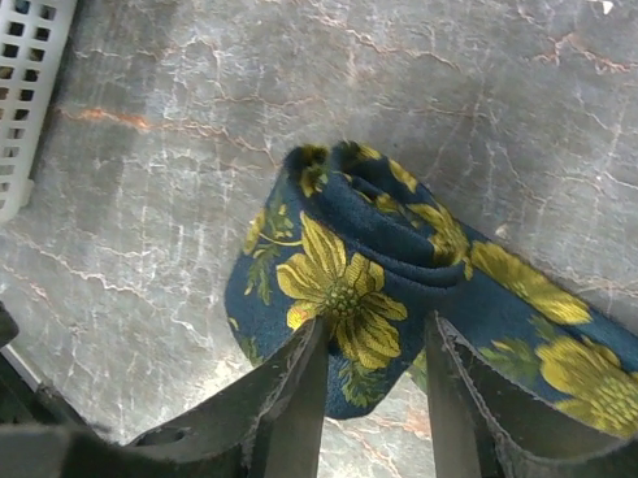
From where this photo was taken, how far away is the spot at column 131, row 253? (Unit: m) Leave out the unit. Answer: 0.291
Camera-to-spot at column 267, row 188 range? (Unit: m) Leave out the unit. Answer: 0.239
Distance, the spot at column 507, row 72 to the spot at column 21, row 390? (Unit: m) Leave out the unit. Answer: 0.322
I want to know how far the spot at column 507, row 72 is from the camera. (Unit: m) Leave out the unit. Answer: 0.179
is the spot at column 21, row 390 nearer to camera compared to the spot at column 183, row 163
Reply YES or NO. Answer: NO
